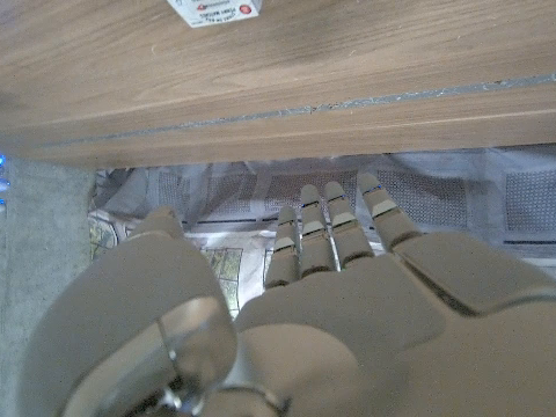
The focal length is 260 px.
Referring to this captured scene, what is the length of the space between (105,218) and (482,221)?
38.94 inches

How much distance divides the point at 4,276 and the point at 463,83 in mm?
1072

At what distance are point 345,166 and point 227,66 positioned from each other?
1.253 ft

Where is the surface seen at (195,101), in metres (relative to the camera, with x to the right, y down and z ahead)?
(-0.108, -0.128, 0.340)

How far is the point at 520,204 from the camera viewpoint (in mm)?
484

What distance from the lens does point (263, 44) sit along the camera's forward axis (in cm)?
22.7

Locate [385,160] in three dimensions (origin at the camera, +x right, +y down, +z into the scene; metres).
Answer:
(0.233, -0.096, 0.563)

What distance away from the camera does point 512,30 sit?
0.201 meters

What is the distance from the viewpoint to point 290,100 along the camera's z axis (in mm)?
328

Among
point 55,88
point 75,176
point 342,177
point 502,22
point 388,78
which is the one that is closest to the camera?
point 502,22

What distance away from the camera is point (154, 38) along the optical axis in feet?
0.731

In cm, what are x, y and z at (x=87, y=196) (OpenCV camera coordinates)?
(-66.5, -3.8, 90.0)

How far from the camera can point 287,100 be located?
328 millimetres

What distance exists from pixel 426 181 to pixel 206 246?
1.793 ft

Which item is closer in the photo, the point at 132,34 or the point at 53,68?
the point at 132,34

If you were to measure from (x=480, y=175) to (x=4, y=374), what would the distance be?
1.252 meters

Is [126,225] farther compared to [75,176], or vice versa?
[75,176]

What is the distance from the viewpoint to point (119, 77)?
286 mm

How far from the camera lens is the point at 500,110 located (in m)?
0.340

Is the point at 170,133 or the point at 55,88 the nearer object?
the point at 55,88

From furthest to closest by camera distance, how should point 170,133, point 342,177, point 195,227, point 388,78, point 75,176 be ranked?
point 75,176
point 195,227
point 342,177
point 170,133
point 388,78

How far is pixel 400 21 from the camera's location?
19.5 cm

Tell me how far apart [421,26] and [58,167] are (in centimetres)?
101.5
